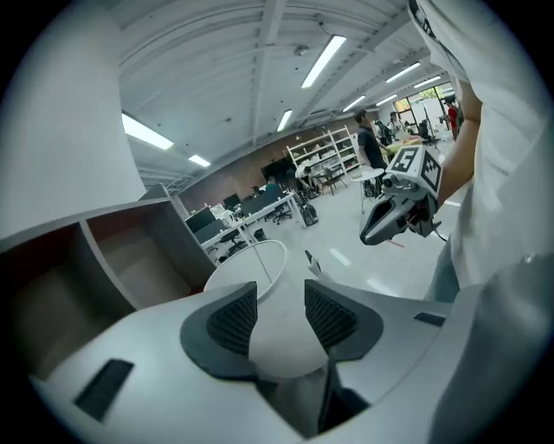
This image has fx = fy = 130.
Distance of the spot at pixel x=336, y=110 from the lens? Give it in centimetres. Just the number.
373.9

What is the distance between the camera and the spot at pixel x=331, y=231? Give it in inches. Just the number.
81.0

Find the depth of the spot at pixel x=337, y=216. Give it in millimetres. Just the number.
2377

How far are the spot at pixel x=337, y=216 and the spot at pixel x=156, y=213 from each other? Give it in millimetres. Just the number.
2553

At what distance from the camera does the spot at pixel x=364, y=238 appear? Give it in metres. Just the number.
0.180

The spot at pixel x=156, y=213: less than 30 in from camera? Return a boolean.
True

